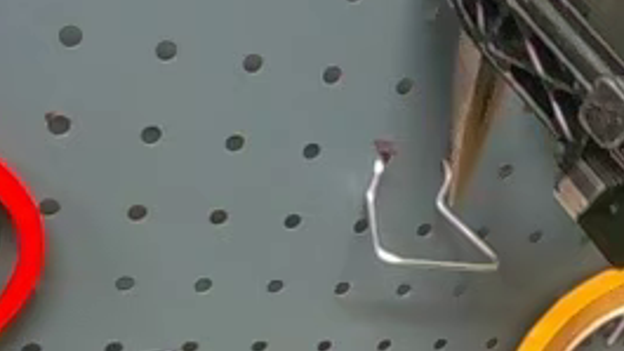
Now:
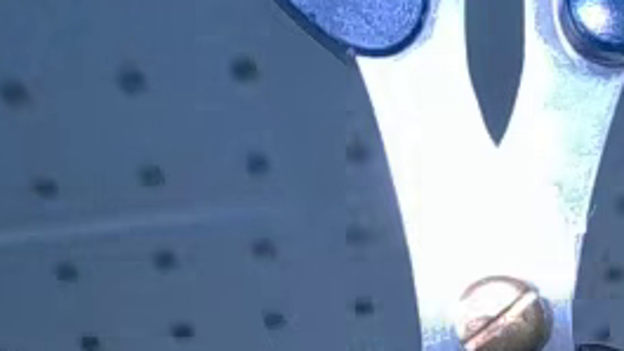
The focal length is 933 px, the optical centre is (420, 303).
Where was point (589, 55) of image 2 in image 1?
moved
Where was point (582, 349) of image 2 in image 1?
on the gripper
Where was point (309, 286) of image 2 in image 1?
out of view
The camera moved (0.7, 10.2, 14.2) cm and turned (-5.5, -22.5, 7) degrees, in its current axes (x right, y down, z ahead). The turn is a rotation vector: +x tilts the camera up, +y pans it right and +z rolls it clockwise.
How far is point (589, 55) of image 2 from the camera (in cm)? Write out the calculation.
Same point in image 1: it moved, so can't triangulate
Depth: about 9.6 cm
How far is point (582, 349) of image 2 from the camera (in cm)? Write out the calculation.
Same point in image 1: it moves with the camera, so can't triangulate
Depth: about 10.1 cm
